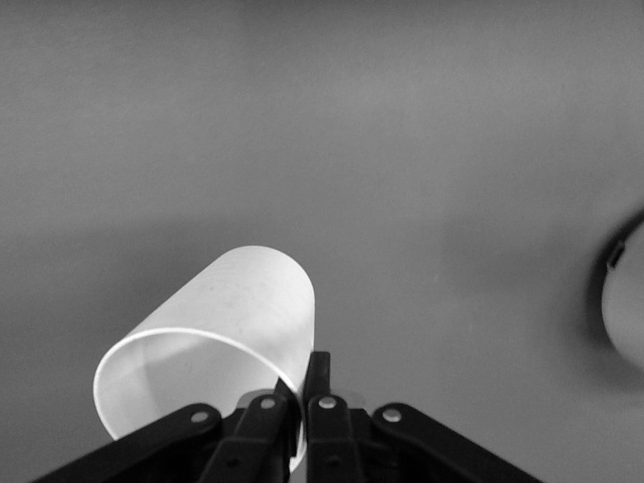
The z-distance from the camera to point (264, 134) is 398 millimetres.
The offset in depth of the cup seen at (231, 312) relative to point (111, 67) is -242 millimetres.
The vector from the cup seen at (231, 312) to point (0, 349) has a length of 467 millimetres.
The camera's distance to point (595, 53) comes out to 411 millimetres.
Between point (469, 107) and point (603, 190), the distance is 200 millimetres.
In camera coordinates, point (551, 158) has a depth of 439 millimetres.
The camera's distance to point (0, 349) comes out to 434 millimetres.
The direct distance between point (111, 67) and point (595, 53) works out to 493 millimetres.
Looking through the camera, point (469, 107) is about 413 millimetres away.
